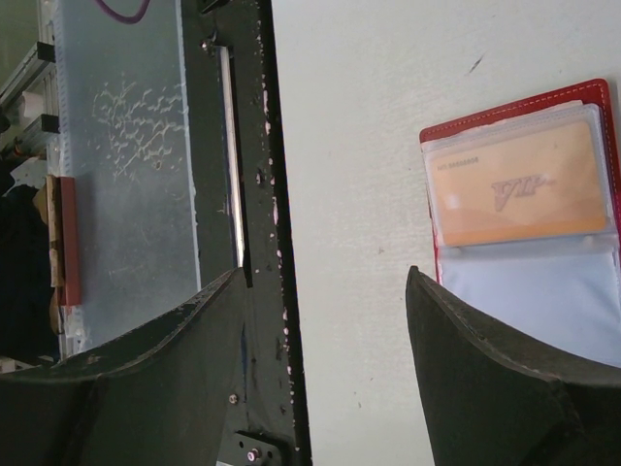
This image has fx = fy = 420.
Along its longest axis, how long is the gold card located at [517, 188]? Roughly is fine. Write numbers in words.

nine centimetres

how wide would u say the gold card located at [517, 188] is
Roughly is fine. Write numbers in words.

five centimetres

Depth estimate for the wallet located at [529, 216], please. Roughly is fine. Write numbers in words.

twenty-two centimetres

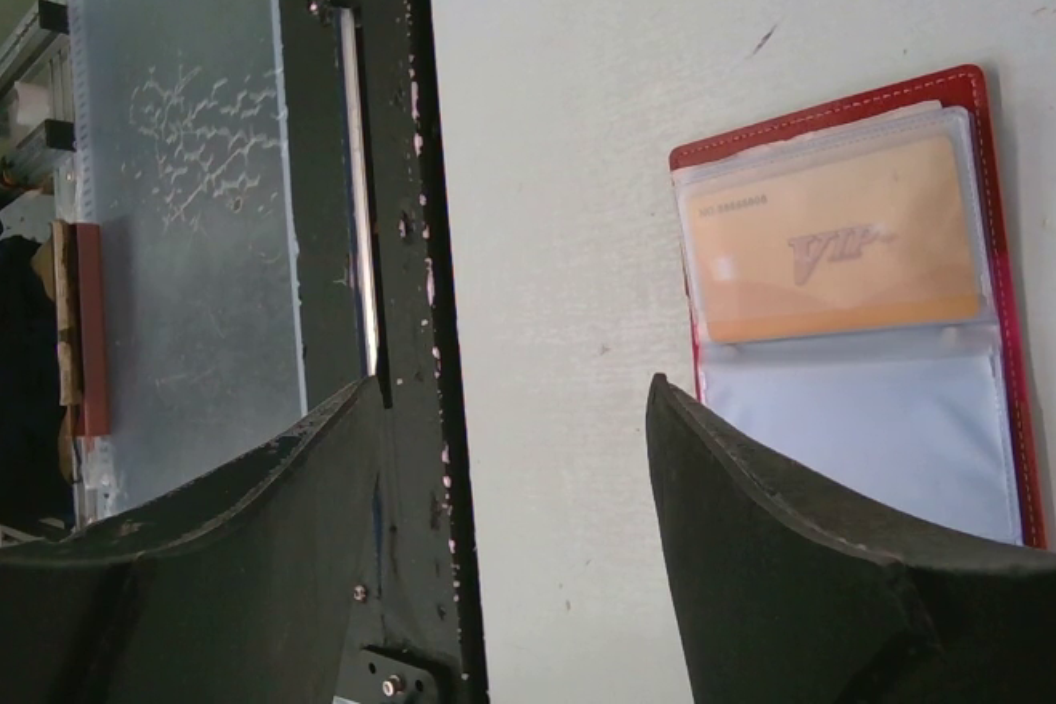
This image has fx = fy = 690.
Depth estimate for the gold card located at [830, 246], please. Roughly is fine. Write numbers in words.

twenty-two centimetres

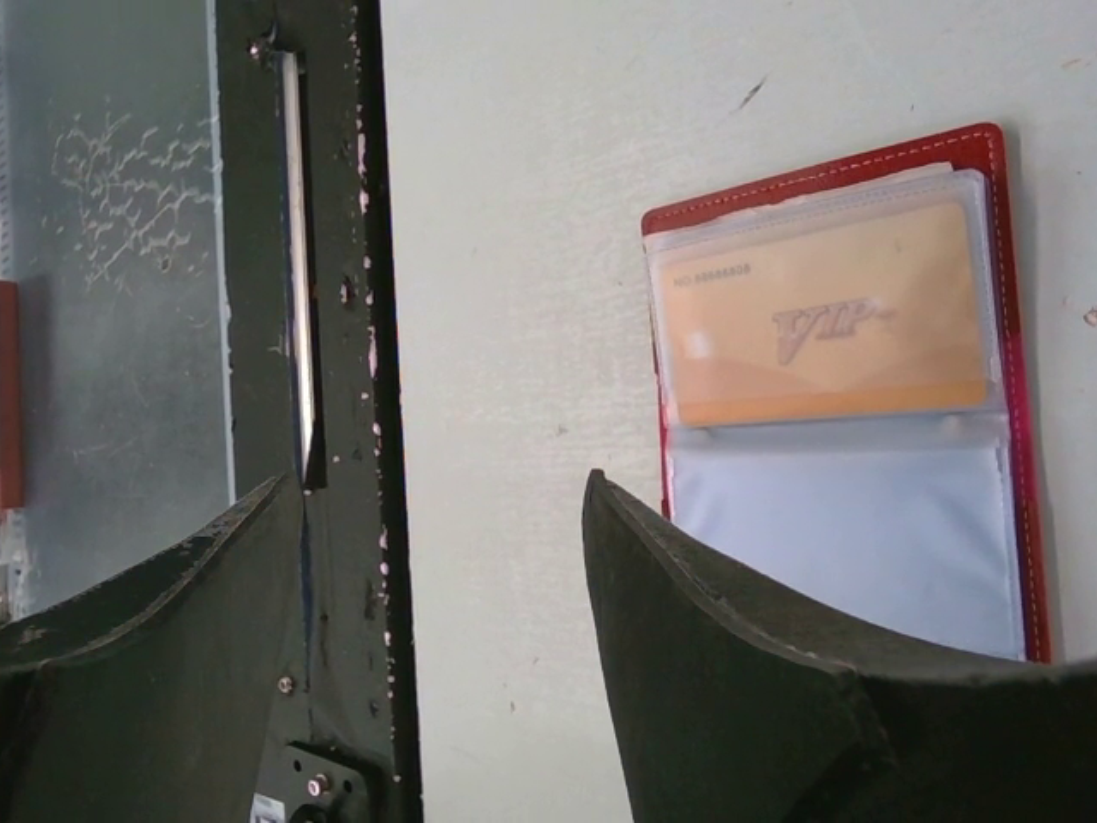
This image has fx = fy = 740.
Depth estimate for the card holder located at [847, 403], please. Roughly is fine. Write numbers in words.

twenty-one centimetres

